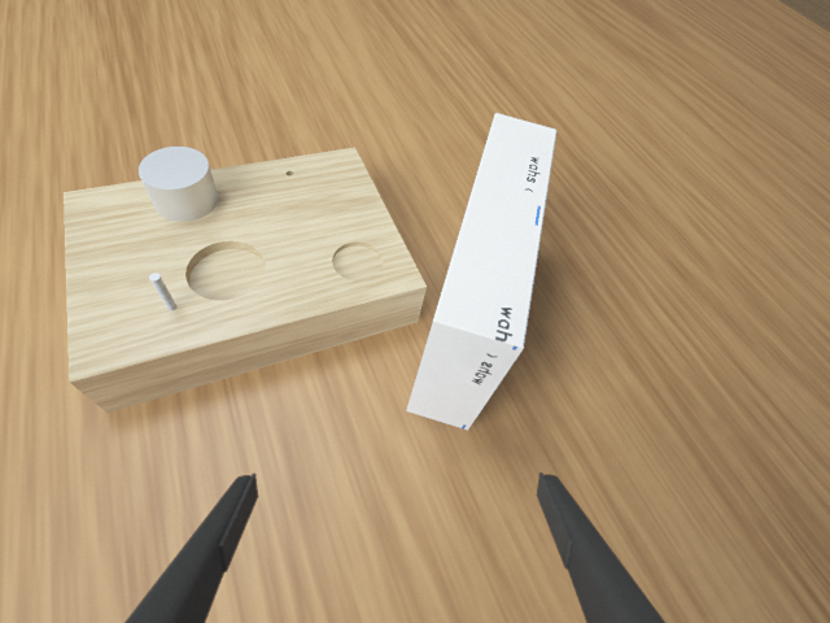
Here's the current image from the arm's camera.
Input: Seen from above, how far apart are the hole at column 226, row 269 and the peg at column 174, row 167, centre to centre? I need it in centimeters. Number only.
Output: 7
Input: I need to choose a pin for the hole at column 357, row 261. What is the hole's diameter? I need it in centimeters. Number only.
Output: 3
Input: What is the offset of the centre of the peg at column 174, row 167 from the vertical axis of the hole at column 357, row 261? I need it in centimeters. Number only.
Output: 12
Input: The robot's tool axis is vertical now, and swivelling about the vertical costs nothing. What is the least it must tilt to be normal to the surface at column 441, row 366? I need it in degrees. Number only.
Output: 90
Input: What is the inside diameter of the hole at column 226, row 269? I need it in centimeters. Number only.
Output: 5
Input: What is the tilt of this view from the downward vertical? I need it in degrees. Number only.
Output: 34
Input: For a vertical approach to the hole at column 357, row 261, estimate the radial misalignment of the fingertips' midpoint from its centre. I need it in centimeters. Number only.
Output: 16
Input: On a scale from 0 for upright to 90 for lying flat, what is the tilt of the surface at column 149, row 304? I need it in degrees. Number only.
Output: 90
